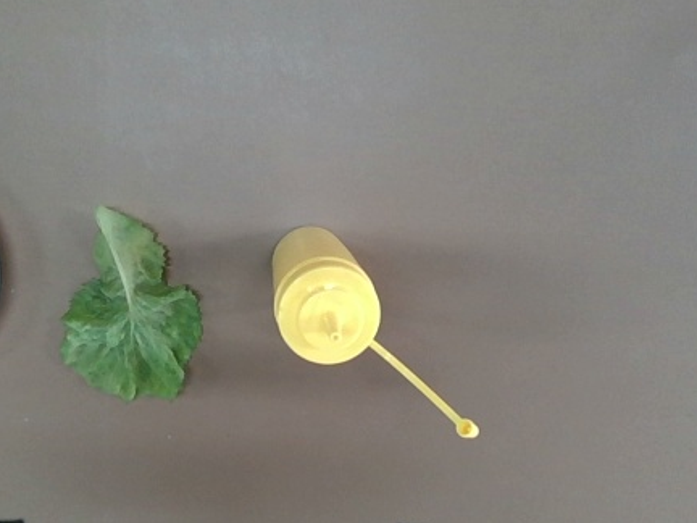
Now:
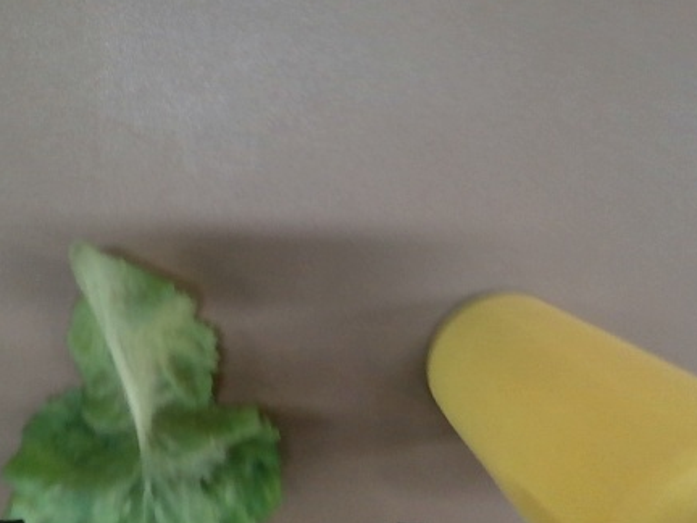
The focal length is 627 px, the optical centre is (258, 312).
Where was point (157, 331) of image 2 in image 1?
[134, 246]
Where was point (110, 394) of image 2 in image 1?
[113, 279]
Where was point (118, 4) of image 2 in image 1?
[113, 90]
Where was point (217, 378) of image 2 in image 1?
[165, 270]
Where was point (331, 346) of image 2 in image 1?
[223, 255]
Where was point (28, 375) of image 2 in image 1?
[73, 272]
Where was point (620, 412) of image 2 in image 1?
[296, 259]
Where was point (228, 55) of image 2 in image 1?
[165, 113]
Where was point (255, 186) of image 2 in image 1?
[181, 175]
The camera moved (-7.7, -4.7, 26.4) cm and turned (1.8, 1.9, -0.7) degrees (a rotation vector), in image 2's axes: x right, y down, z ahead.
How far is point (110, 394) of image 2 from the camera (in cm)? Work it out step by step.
Same point in image 1: (113, 279)
Lens distortion: small
Corrected for the turn = (113, 279) rotated by (-1.8, -1.9, 0.7) degrees = (91, 297)
Disparity in y = 297 - 394 = -97 px
Pixels from centre = 297 - 312 = -15 px
Depth = (focal length * move down - pixels from centre * move ahead) / disparity = (627 * (-4.7) - (-15) * 26.4) / (-97) = (-2946.9 - (-396)) / (-97) = -2550.9 / (-97) = 26.3 cm
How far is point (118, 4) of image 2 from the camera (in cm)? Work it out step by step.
Same point in image 1: (113, 90)
Lens distortion: small
Corrected for the turn = (113, 90) rotated by (-1.8, -1.9, 0.7) degrees = (95, 108)
Disparity in y = 108 - 4 = 104 px
Pixels from centre = 108 - 312 = -204 px
Depth = (focal length * move down - pixels from centre * move ahead) / disparity = (627 * (-4.7) - (-204) * 26.4) / 104 = (-2946.9 - (-5385.6)) / 104 = 2438.7 / 104 = 23.4 cm
